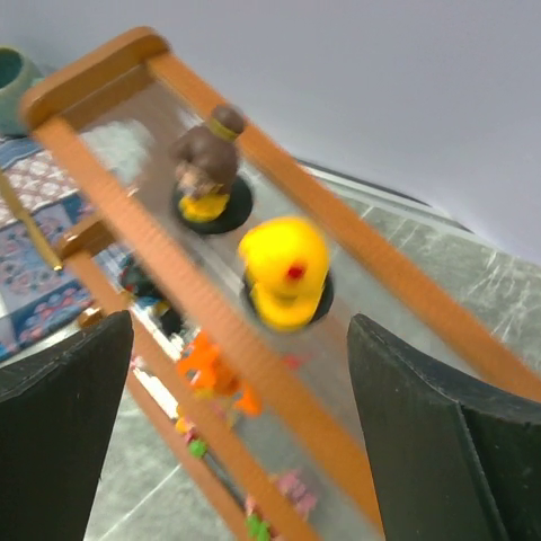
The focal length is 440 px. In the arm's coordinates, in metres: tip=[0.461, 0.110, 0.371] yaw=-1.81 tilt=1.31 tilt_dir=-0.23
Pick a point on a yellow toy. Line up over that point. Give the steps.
Yellow toy: at (284, 253)
Going straight down, the gripper lands at: (246, 367)
Gap right in the image ≈ 0.017 m
Gap up in the image ≈ 0.030 m
Image right, in the arm's axes = (cos(yaw), sin(yaw)) = (cos(-1.81), sin(-1.81)) = (-0.237, -0.972)
Image up, in the arm's axes = (-sin(yaw), cos(yaw)) = (0.972, -0.237)
Move = gap right * image right + gap up * image up = 0.017 * (-0.237, -0.972) + 0.030 * (0.972, -0.237) = (0.025, -0.024) m
New position = tip + move = (0.461, 0.110) + (0.025, -0.024) = (0.486, 0.086) m
Length of the move = sqrt(0.025^2 + (-0.024)^2) = 0.035 m
Lined up before moving (within 0.02 m)? 0.035 >= 0.02, so no
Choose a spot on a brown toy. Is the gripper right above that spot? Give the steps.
Brown toy: at (212, 197)
Going straight down, the gripper lands at: (246, 367)
Gap right in the image ≈ -0.017 m
Gap up in the image ≈ 0.083 m
Image right, in the arm's axes = (cos(yaw), sin(yaw)) = (cos(-1.81), sin(-1.81)) = (-0.237, -0.972)
Image up, in the arm's axes = (-sin(yaw), cos(yaw)) = (0.972, -0.237)
Move = gap right * image right + gap up * image up = -0.017 * (-0.237, -0.972) + 0.083 * (0.972, -0.237) = (0.085, -0.003) m
New position = tip + move = (0.461, 0.110) + (0.085, -0.003) = (0.546, 0.107) m
Length of the move = sqrt(0.085^2 + (-0.003)^2) = 0.085 m
Lined up (within 0.02 m)? 0.085 >= 0.02, so no
